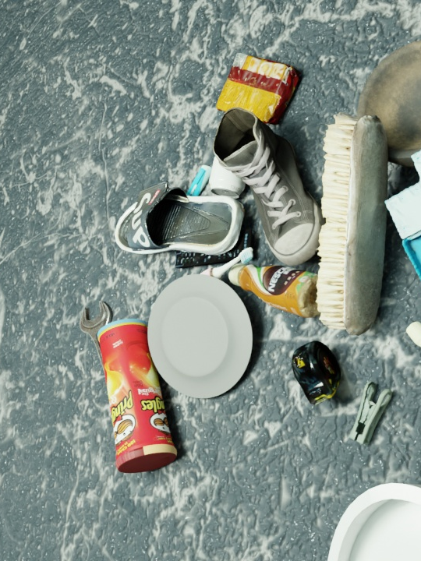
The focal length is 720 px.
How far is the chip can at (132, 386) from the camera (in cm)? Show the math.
Opposite edges: (126, 319), (148, 470)
True span parallel to the image plane ≈ 22.7 cm
Span in the image = √((148 − 126)² + (470 − 319)²) = 153 px
Depth = focal length × true span ÷ span in the image = 720 × 22.7 ÷ 153 = 106.8 cm
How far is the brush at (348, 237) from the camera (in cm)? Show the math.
Opposite edges: (360, 116), (348, 333)
True span parallel to the image plane ≈ 26.7 cm
Span in the image = √((360 − 348)² + (333 − 116)²) = 217 px
Depth = focal length × true span ÷ span in the image = 720 × 26.7 ÷ 217 = 88.6 cm
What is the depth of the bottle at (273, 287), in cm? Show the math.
Opposite edges: (228, 271), (316, 297)
True span parallel to the image plane ≈ 12.6 cm
Span in the image = √((316 − 228)² + (297 − 271)²) = 92 px
Depth = focal length × true span ÷ span in the image = 720 × 12.6 ÷ 92 = 98.6 cm
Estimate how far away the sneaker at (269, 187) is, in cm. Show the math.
Opposite edges: (228, 110), (314, 255)
True span parallel to the image plane ≈ 23.2 cm
Span in the image = √((314 − 228)² + (255 − 110)²) = 169 px
Depth = focal length × true span ÷ span in the image = 720 × 23.2 ÷ 169 = 98.8 cm
